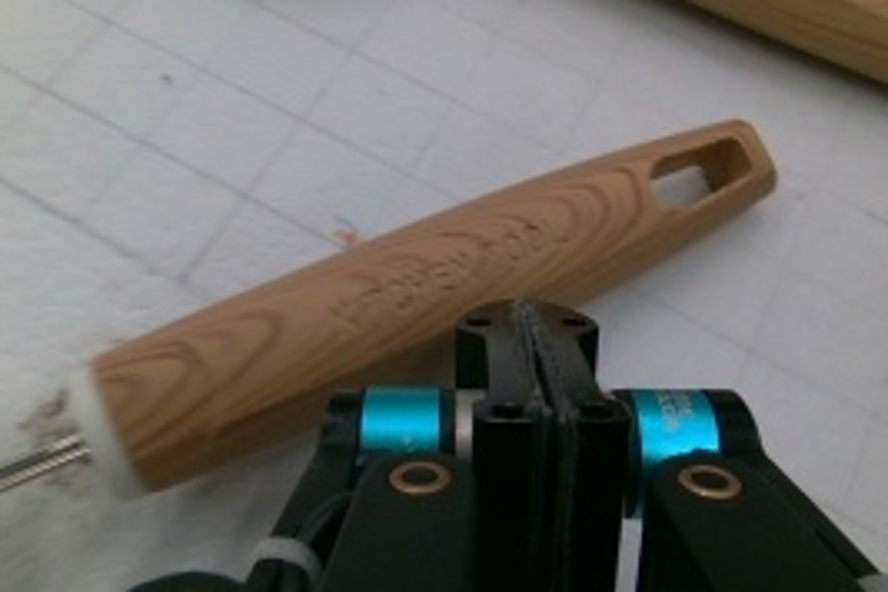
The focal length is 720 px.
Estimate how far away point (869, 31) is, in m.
0.140
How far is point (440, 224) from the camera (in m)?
0.112
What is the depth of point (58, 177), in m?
0.135
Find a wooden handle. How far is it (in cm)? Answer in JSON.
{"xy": [444, 287], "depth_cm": 10.2}
